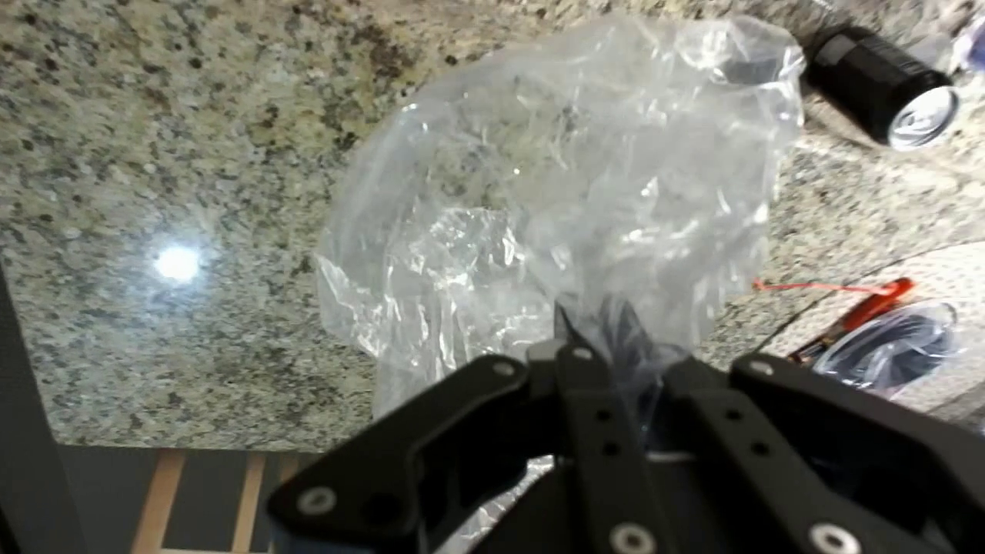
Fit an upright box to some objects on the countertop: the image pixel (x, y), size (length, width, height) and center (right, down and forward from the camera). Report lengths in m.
- black soda can: [900, 101]; [0.060, 0.049, 0.075]; [0.260, -0.130, 0.382] m

